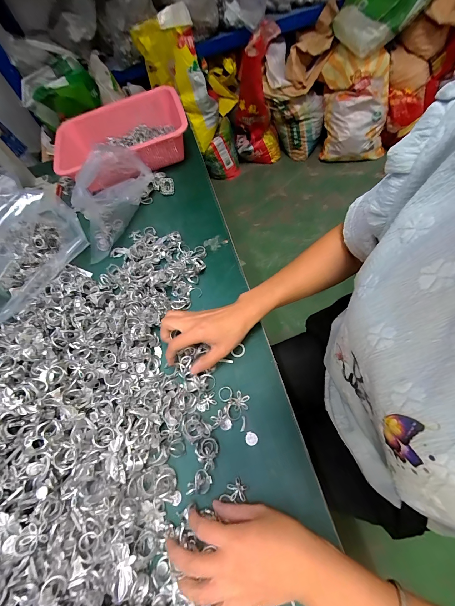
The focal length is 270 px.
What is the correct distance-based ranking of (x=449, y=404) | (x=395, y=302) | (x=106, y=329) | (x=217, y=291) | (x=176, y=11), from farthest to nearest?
(x=176, y=11), (x=217, y=291), (x=106, y=329), (x=395, y=302), (x=449, y=404)

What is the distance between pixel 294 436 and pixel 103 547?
0.793ft

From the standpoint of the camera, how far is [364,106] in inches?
57.48

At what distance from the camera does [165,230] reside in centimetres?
54.5

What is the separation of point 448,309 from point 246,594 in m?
0.294

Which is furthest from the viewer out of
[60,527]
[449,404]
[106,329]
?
[106,329]

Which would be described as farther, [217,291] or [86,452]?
[217,291]

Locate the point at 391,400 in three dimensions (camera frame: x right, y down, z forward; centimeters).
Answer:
(12.9, 7.6, 21.0)

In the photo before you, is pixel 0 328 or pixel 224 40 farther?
pixel 224 40

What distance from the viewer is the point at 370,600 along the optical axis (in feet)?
0.738

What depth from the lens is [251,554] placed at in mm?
240

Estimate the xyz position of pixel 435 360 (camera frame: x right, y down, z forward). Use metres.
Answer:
(0.150, 0.042, 0.192)

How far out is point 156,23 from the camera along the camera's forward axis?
1098mm

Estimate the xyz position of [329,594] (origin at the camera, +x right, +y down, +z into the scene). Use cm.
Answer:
(8.8, 25.0, 22.9)

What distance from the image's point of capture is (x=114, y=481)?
12.17 inches

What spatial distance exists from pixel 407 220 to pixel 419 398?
0.142 metres

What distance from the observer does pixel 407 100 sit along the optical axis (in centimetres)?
140.8

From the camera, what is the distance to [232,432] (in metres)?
0.349

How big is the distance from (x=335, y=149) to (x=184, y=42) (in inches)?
37.78

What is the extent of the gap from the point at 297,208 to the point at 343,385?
1.506m

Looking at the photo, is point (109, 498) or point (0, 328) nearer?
point (109, 498)

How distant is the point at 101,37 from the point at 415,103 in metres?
1.617

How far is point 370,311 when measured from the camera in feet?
0.758
